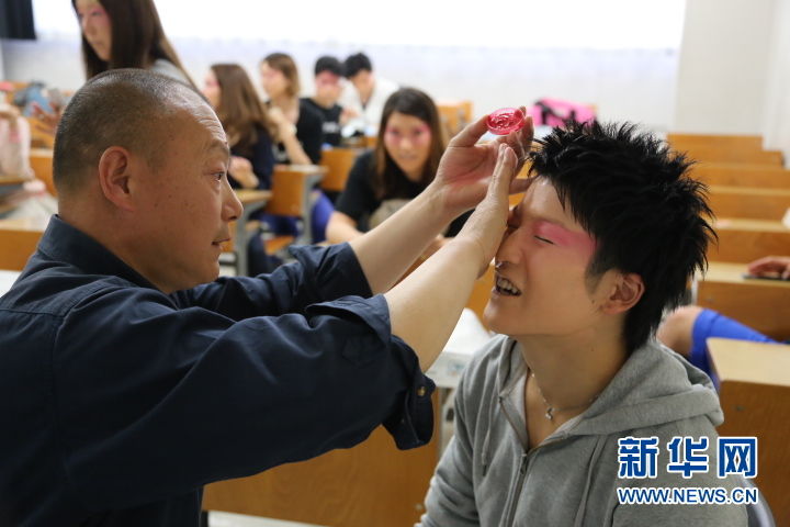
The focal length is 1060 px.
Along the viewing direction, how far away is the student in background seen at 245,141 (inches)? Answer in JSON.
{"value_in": 132.5}

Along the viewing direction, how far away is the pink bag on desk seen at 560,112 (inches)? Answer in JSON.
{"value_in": 189.2}

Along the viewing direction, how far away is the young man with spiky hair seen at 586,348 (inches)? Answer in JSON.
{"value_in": 50.2}

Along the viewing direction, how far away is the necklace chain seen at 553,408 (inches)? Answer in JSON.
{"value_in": 51.3}

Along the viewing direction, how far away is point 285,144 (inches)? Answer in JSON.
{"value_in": 163.5}

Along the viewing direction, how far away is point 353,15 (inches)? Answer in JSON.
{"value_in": 257.4}

